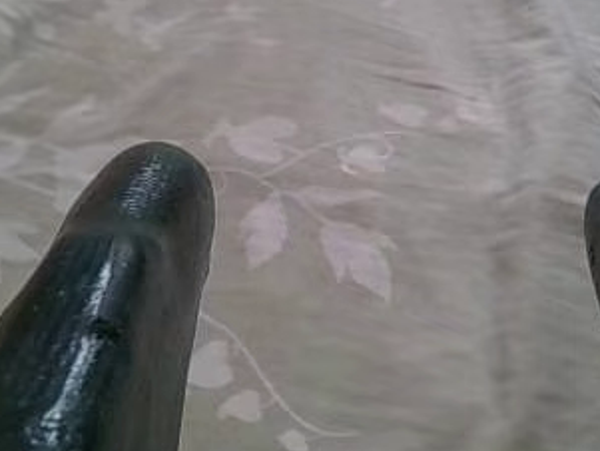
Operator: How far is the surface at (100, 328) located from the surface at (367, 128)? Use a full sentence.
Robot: The surface at (367, 128) lies at a distance from the surface at (100, 328) of about 34.4 centimetres.
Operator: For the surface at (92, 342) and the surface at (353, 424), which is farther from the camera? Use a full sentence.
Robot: When the surface at (92, 342) and the surface at (353, 424) are compared by camera distance, the farther is the surface at (353, 424).
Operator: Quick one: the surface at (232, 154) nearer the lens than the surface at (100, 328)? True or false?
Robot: False
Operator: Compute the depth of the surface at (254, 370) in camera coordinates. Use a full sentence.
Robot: The distance between the lens and the surface at (254, 370) is 32.1 centimetres.
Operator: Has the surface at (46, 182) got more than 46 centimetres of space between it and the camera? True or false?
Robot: False
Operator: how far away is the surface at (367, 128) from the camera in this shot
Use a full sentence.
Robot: The surface at (367, 128) appears at a camera distance of 40.2 centimetres.
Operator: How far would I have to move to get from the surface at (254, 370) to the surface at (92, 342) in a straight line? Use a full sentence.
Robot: The direct distance between the surface at (254, 370) and the surface at (92, 342) works out to 26.0 centimetres.
